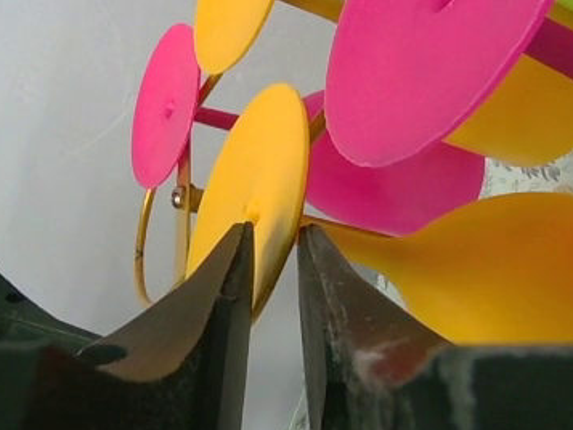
Operator: The surface at (249, 162) is how far from the camera? A rough figure will do.
Robot: About 17cm
Operator: What is the distance between the surface at (249, 162) and the surface at (111, 66), measured point to point? A rough figure will do.
Robot: About 49cm
Operator: Does the surface at (106, 214) appear deeper in the image than the surface at (540, 137)?
Robot: Yes
Operator: depth check: the surface at (153, 37) beyond the surface at (243, 15)?
Robot: Yes
Operator: closest to cam between the surface at (416, 64) and the surface at (111, 66)?
Robot: The surface at (416, 64)
Operator: Let me check the distance from the surface at (416, 64) to the surface at (106, 214). A rough figure will do.
Robot: About 58cm
